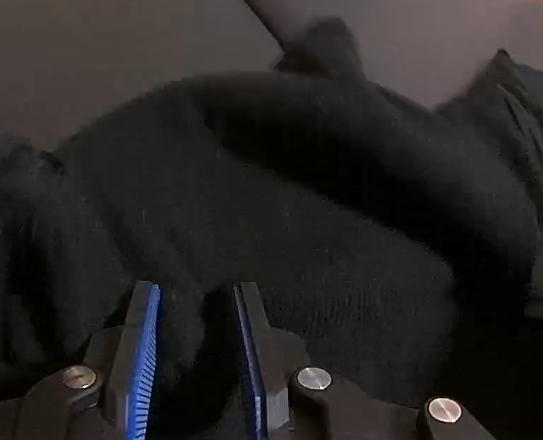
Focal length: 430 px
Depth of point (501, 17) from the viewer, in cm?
46.7 cm
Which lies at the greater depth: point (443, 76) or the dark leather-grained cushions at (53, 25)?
Point (443, 76)
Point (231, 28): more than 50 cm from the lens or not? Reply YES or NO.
NO
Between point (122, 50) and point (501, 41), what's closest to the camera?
Point (122, 50)
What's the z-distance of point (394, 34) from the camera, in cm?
34.5 cm
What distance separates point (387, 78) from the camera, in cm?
30.1 cm
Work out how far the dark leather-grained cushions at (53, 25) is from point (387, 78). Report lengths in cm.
24.2 cm
